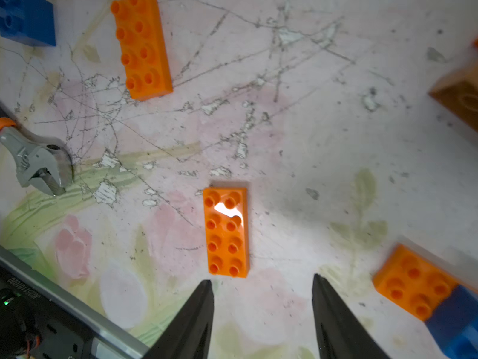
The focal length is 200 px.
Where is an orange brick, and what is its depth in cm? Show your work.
Pixel: (225, 231)
Edge pixels: (225, 186), (228, 276)
Size in pixels = √((228 − 225)² + (276 − 186)²) = 90 px
Physical size ≈ 6.5 cm
Depth = focal length × physical size ÷ size in pixels = 200 × 6.5 ÷ 90 = 14.4 cm
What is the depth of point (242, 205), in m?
0.144
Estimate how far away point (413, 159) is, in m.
0.121
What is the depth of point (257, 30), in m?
0.132
